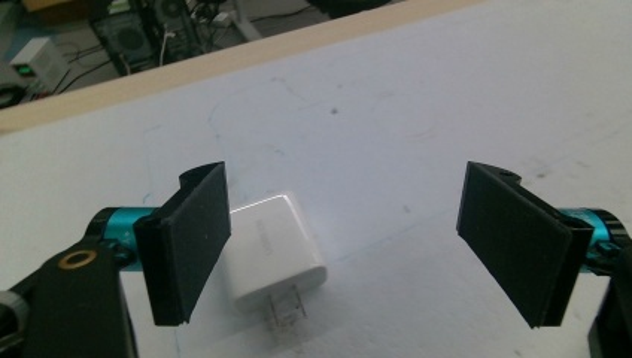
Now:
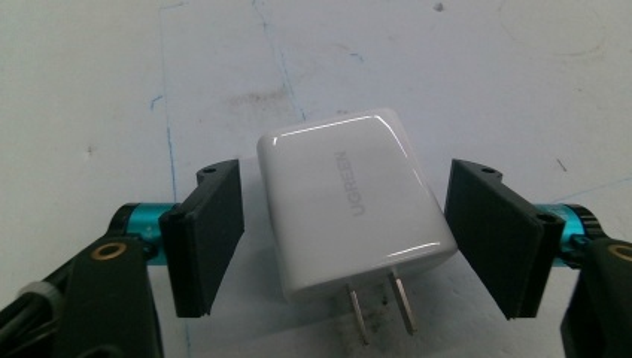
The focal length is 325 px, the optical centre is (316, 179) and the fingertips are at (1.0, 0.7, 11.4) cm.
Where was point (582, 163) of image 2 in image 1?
[418, 205]
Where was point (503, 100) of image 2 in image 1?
[373, 171]
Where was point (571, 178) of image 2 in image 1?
[411, 216]
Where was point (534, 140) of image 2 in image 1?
[391, 195]
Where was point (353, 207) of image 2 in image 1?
[266, 250]
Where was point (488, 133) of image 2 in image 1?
[363, 195]
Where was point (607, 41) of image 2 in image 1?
[437, 124]
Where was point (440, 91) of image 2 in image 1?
[334, 170]
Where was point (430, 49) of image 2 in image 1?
[328, 141]
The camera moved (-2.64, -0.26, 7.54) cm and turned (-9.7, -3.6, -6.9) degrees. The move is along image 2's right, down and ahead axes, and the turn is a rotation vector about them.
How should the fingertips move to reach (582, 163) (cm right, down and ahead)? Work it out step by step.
Same point in image 1: (418, 205)
Lens distortion: small
With the camera's turn undone = (418, 205) rotated by (9.7, 3.6, 6.9) degrees = (440, 164)
Disparity in x = 440 - 582 = -142 px
Pixels from centre = 440 - 316 = 124 px
Depth = (focal length * move right - pixels from centre * move ahead) / disparity = (325 * (-2.64) - 124 * 7.54) / (-142) = (-858 - 934.96) / (-142) = -1792.96 / (-142) = 12.6 cm
Right of the camera = (x - centre x) * depth / focal length = (582 - 316) * 12.6 / 325 = 10.3 cm
Down from the camera = (y - centre y) * depth / focal length = (163 - 179) * 12.6 / 325 = -0.6 cm
Offset = (right, down, depth) - fingertips = (10.3, -0.6, 12.6) - (1.0, 0.7, 11.4) = (9.3, -1.3, 1.2) cm
Between the fingers? no
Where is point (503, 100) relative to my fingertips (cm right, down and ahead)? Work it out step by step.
Same point in image 1: (373, 171)
Lens distortion: small
With the camera's turn undone = (373, 171) rotated by (9.7, 3.6, 6.9) degrees = (399, 123)
Disparity in x = 399 - 503 = -104 px
Pixels from centre = 399 - 316 = 83 px
Depth = (focal length * move right - pixels from centre * move ahead) / disparity = (325 * (-2.64) - 83 * 7.54) / (-104) = (-858 - 625.82) / (-104) = -1483.82 / (-104) = 14.3 cm
Right of the camera = (x - centre x) * depth / focal length = (503 - 316) * 14.3 / 325 = 8.2 cm
Down from the camera = (y - centre y) * depth / focal length = (100 - 179) * 14.3 / 325 = -3.5 cm
Offset = (right, down, depth) - fingertips = (8.2, -3.5, 14.3) - (1.0, 0.7, 11.4) = (7.2, -4.2, 2.9) cm
Between the fingers? no
